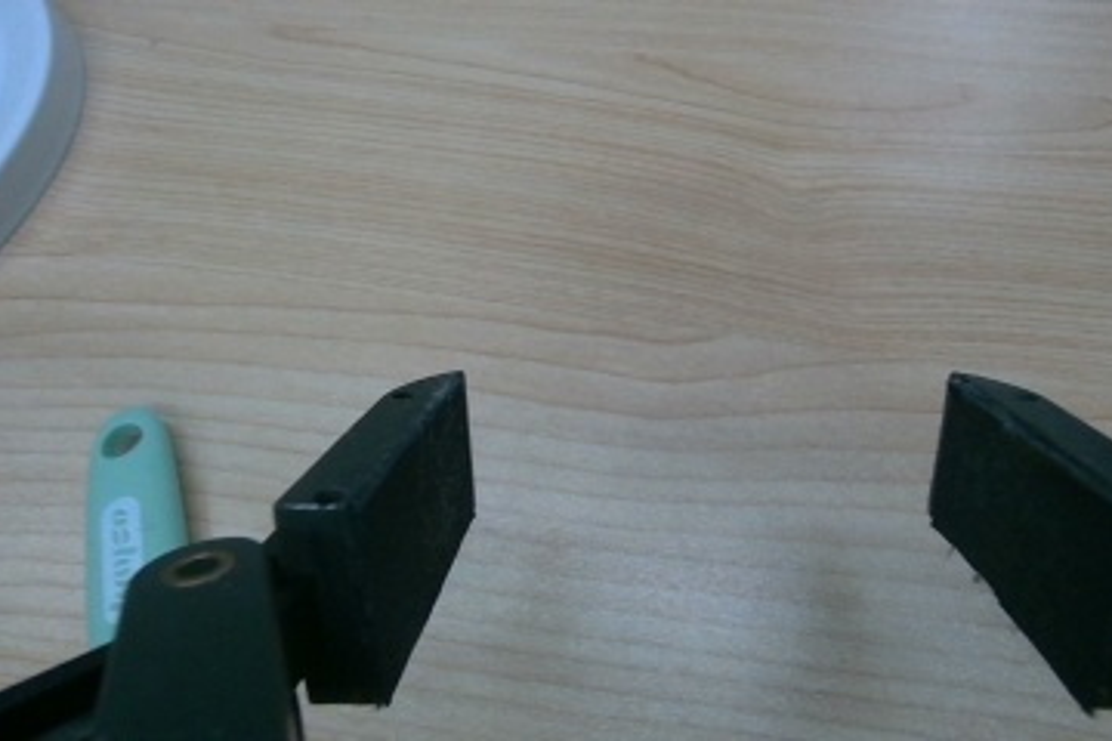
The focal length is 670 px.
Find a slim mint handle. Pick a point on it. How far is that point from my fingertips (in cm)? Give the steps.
Where the fingertips would meet: pixel (697, 409), depth ≈ 11.2 cm
Slim mint handle: pixel (134, 495), depth ≈ 13.0 cm
Ahead = object depth − fingertip depth = 13.0 − 11.2 = 1.8 cm
Right of the fingertips ≈ -10.8 cm
Down from the fingertips ≈ 1.8 cm
Distance = √(ahead² + right² + down²) = √(1.8² + (-10.8)² + 1.8²) = 11.1 cm
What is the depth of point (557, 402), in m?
0.146
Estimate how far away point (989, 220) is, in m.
0.170
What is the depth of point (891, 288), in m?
0.160
